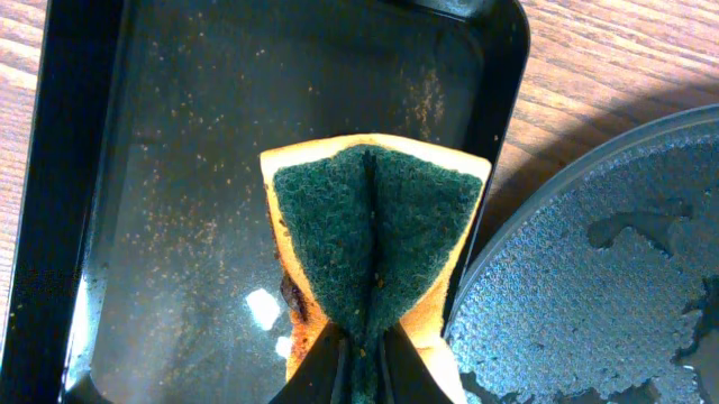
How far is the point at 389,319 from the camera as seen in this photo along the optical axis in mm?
83

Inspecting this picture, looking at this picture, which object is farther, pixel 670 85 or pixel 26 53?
pixel 670 85

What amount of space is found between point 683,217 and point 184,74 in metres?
0.281

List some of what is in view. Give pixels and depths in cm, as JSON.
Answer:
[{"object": "sponge", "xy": [371, 226], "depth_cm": 9.0}, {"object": "small tray", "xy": [170, 168], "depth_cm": 18.5}]

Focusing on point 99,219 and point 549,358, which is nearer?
point 99,219

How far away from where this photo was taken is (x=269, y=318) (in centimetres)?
19.9

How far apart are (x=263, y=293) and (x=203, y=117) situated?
9.7cm

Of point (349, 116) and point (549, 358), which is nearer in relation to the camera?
point (349, 116)

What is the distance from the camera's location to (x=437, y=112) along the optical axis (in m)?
0.191

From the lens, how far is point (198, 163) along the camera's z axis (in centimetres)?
18.5

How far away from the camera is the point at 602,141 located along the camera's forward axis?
201mm

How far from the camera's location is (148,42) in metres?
0.176

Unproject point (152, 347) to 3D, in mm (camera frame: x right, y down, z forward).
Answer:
(-114, 79, 197)

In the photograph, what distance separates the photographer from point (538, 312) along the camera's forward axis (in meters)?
0.207

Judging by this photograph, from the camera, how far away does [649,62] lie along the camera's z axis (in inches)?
7.71

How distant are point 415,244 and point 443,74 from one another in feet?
0.428

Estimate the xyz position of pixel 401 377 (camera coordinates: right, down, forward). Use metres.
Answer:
(0.007, 0.030, 0.062)

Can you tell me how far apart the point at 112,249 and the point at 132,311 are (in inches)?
1.37
